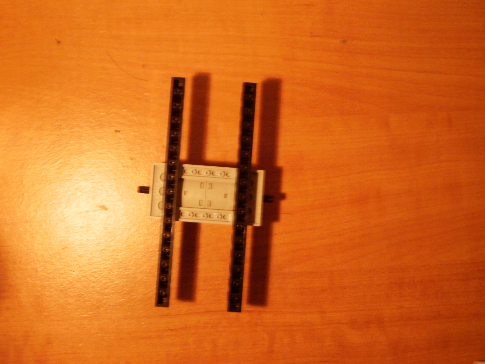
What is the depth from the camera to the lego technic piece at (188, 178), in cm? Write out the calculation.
Edge pixels: (182, 77), (167, 307)
Physical span across the view ≈ 13.5 cm
Span in the image = √((182 − 167)² + (307 − 77)²) = 230 px
Focal length ≈ 590 px
Depth = focal length × physical span ÷ span in the image = 590 × 13.5 ÷ 230 = 34.6 cm
